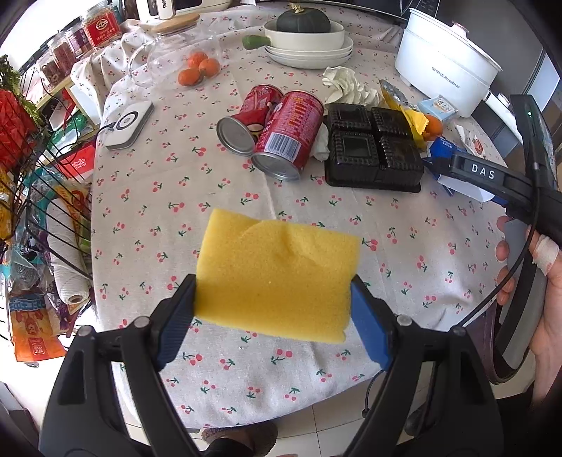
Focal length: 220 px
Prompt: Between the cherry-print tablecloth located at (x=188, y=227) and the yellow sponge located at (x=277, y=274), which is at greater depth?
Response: The cherry-print tablecloth

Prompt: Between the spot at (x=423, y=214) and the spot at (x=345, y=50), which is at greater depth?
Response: The spot at (x=345, y=50)

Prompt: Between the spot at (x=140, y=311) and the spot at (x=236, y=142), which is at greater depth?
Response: The spot at (x=236, y=142)

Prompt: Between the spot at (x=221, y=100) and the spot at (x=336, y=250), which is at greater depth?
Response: The spot at (x=221, y=100)

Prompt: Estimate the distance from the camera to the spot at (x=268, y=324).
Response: ~96 millimetres

